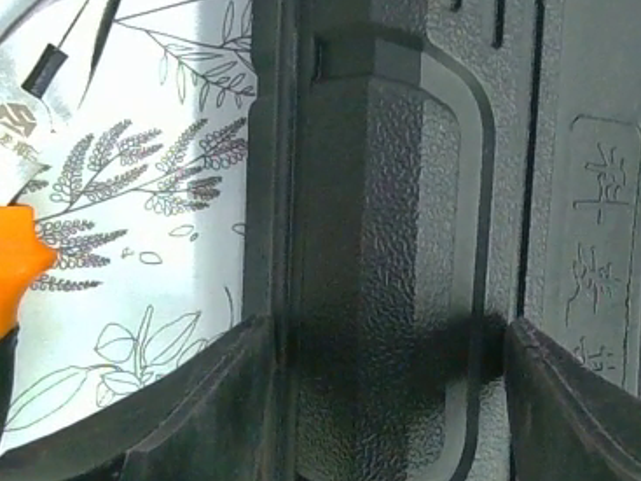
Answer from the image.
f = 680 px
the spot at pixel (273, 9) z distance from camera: 142 mm.
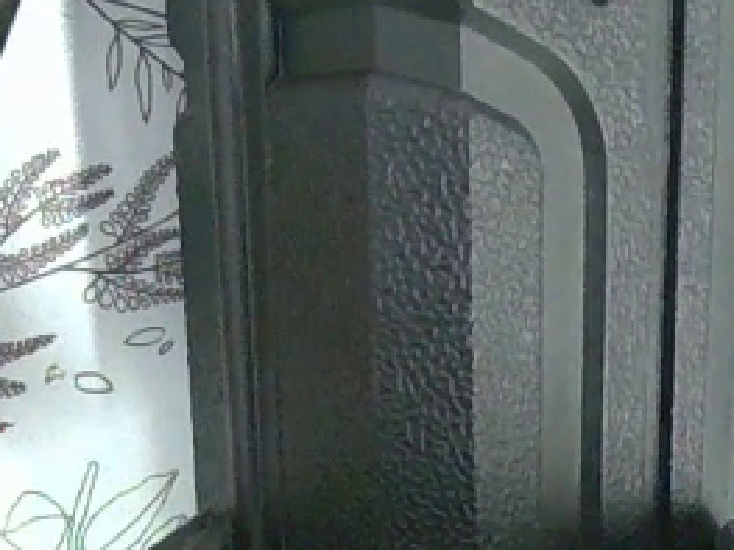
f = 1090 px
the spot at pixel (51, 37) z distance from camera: 159 mm.
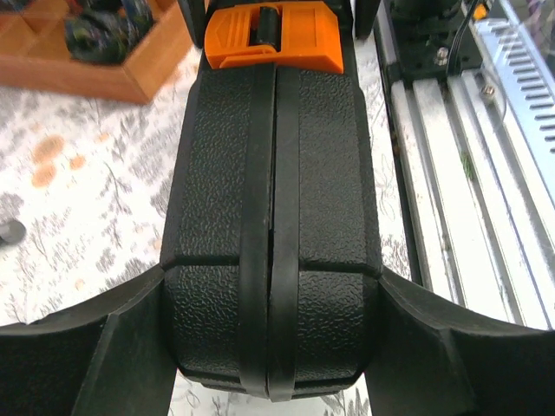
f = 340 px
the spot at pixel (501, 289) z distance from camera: 211 mm.
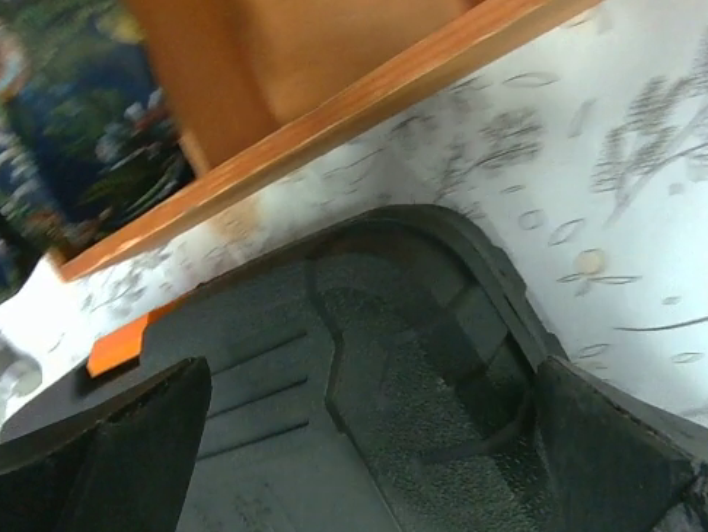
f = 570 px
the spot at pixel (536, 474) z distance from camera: 133 mm.
